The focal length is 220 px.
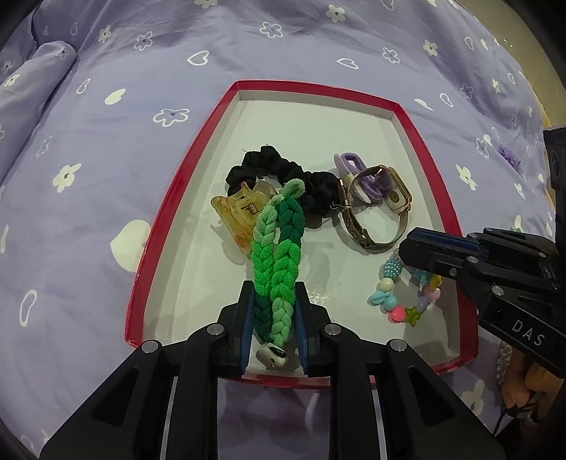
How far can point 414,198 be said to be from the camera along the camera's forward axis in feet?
0.554

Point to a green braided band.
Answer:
(274, 258)

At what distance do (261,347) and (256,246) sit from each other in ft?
0.171

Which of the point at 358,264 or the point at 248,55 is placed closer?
the point at 358,264

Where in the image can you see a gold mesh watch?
[375, 212]

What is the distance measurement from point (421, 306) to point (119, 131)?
1.079 ft

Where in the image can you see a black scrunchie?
(283, 176)

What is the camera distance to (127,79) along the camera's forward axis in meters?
0.227

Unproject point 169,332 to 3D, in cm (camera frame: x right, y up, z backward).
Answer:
(-6.3, -6.0, -11.3)

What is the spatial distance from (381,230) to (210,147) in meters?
0.160

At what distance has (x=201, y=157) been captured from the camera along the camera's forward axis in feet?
0.557

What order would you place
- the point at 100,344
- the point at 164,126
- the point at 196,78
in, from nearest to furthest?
the point at 100,344, the point at 164,126, the point at 196,78

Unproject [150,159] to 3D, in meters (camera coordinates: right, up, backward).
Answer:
(-0.113, 0.067, -0.170)

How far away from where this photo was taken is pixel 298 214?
11.5cm

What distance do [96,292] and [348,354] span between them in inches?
6.29

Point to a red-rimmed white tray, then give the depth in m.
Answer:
(417, 141), 0.178 m

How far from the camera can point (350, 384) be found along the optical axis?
0.051 metres

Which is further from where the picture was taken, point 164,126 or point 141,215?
point 164,126

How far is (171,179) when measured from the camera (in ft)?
0.530

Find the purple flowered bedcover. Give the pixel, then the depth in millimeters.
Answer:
(106, 176), 158 millimeters

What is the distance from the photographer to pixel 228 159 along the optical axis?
0.181 m

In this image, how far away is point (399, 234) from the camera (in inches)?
5.67

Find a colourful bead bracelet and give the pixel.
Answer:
(407, 294)
